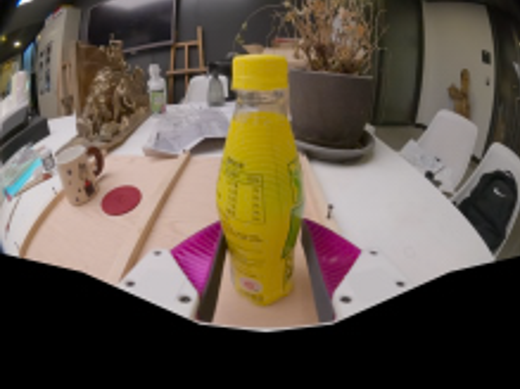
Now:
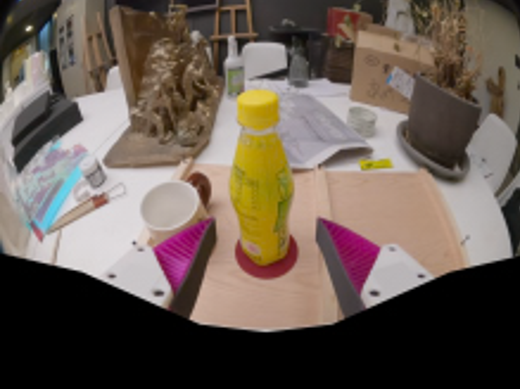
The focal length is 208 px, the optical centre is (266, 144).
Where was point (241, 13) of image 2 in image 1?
[193, 48]
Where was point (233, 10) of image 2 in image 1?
[187, 46]
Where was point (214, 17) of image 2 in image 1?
[170, 53]
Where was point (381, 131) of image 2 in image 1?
hidden
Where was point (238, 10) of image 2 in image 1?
[191, 46]
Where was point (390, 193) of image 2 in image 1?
hidden
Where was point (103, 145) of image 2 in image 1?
[59, 148]
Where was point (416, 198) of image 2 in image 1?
hidden
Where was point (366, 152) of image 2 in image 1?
hidden
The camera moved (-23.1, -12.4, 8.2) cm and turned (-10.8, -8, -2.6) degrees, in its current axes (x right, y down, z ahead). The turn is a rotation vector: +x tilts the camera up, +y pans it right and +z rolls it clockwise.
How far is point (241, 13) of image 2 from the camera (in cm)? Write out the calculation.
Match in image 1: (193, 48)
Lens distortion: too large to triangulate
Estimated depth ≈ 196.4 cm
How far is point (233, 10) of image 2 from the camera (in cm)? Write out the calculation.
Match in image 1: (187, 46)
Lens distortion: too large to triangulate
Estimated depth ≈ 191.5 cm
